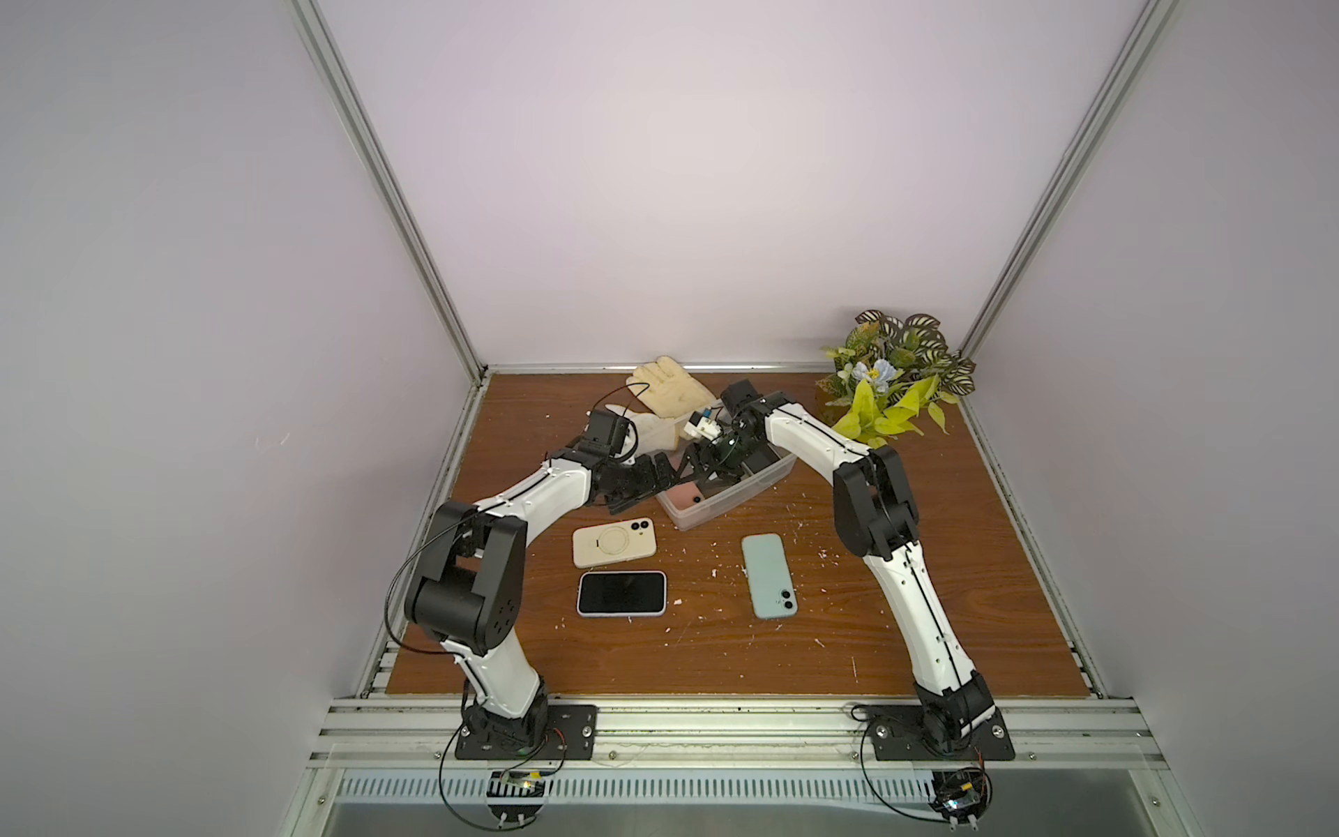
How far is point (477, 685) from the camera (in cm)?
58.6
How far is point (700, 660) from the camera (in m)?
0.821
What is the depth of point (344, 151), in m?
0.837
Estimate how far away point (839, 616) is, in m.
0.866
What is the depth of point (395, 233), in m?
0.954
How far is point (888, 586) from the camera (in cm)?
66.3
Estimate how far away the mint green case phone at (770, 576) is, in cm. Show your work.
Edge pixels: (762, 534), (778, 617)
Real size ≈ 14.8 cm
Apparent size = √((778 - 762)² + (617 - 534)²) = 85 px
Focal length ≈ 510 px
Depth = focal length × real size / apparent size = 510 × 14.8 / 85 = 88.8 cm
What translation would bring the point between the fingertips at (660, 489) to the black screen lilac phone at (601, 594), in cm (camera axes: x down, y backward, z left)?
17.6, 5.5, 10.2
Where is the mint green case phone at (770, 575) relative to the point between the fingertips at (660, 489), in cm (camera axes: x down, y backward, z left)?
14.6, 4.2, -19.9
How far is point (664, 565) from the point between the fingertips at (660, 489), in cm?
13.6
